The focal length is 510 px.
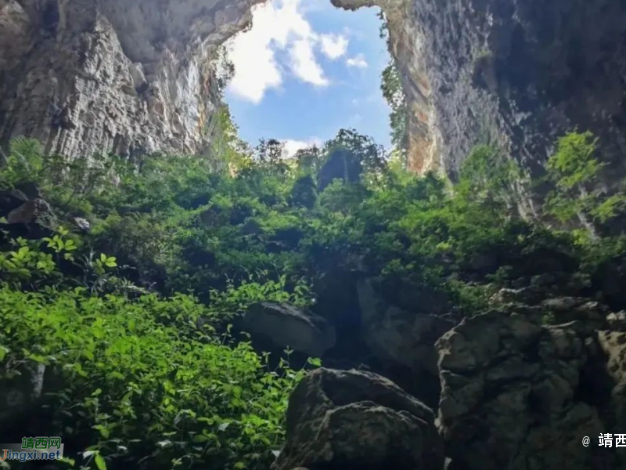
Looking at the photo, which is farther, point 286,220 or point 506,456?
point 286,220

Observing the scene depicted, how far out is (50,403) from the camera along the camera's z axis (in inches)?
175

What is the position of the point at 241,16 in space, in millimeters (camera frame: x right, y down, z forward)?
(-2851, -8694, 20301)

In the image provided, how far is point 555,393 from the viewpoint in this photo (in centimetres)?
419

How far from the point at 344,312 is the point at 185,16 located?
51.3ft

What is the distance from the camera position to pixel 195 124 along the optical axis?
63.4 feet

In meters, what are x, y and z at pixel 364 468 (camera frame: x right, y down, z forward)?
(0.39, 1.75, 3.80)

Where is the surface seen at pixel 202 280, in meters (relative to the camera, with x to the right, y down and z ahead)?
(-1.86, 0.76, 8.59)

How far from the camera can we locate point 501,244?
7.18m

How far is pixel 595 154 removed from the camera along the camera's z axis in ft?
27.9

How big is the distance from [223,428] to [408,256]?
4408 millimetres

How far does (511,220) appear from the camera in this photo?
7651mm

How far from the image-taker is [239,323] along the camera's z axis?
731 centimetres

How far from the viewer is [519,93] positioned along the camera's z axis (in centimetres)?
1054

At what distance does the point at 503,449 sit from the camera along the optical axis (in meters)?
4.03

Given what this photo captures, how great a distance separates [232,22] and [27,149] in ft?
40.4

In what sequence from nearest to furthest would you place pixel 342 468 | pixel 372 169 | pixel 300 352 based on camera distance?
pixel 342 468 < pixel 300 352 < pixel 372 169

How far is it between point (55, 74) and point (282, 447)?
488 inches

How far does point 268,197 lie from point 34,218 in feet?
19.1

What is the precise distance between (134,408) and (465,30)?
1187 centimetres

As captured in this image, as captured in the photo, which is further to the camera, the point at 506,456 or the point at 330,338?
the point at 330,338

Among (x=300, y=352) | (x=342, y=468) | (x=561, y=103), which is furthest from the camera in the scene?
(x=561, y=103)

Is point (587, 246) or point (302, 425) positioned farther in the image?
point (587, 246)
